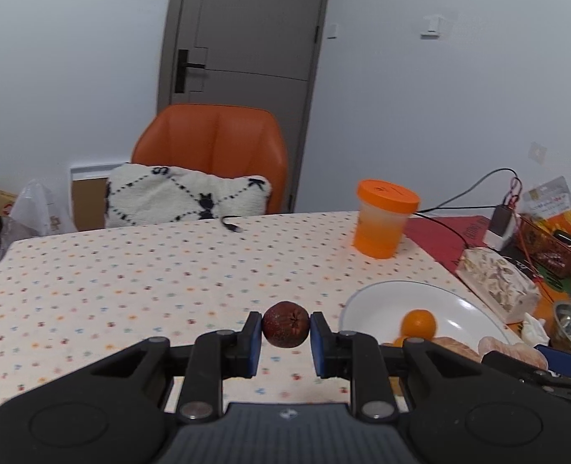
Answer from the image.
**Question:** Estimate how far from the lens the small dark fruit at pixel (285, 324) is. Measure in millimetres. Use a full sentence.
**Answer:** The depth at the small dark fruit at pixel (285, 324) is 136mm.

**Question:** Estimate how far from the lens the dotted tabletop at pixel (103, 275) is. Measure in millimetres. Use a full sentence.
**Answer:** The depth at the dotted tabletop at pixel (103, 275) is 344mm.

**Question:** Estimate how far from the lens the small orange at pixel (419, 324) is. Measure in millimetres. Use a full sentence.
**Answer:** The depth at the small orange at pixel (419, 324) is 287mm.

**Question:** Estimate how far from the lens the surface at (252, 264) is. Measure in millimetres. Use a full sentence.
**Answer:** The depth at the surface at (252, 264) is 419mm.

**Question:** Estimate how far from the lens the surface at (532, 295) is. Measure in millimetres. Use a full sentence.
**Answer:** The depth at the surface at (532, 295) is 345mm.

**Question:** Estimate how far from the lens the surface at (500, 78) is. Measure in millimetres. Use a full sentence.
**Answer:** The depth at the surface at (500, 78) is 708mm.

